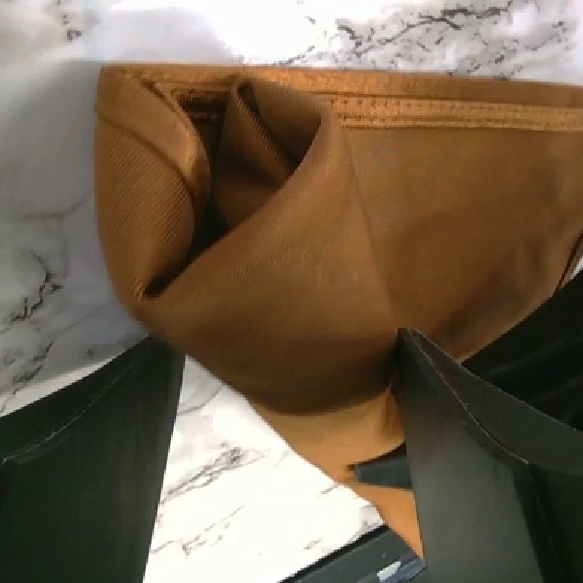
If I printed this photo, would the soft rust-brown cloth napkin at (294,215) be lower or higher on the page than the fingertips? higher
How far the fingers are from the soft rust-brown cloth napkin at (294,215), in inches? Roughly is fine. approximately 2 in
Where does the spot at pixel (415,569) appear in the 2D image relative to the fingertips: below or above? below
